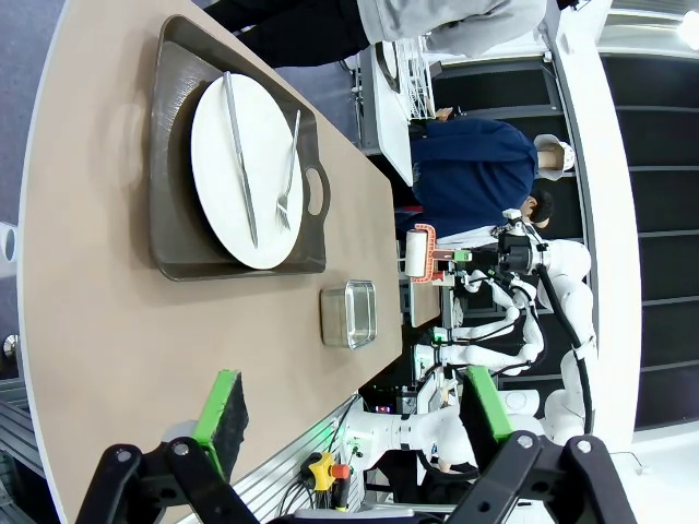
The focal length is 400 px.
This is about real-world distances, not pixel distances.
Input: How much is the distance from point (628, 361) to point (315, 293)?
Output: ~408.2 centimetres
Input: distance camera point (628, 361)
Output: ~333.0 centimetres
Input: Does point (615, 503) appear closer to the camera than point (319, 386) in this picture? Reply YES or NO.
Output: YES
Input: Which has more distance from the camera: point (96, 270) or point (332, 423)?
Output: point (332, 423)
Input: how far away is point (322, 195) from the camera in this shot
Output: ~75.9 centimetres
